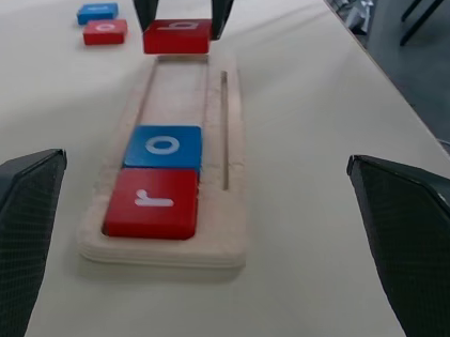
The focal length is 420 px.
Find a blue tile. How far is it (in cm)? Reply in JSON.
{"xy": [98, 12], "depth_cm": 35.2}
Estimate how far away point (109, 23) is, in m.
0.331
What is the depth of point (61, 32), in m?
0.352
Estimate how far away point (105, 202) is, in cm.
16.4
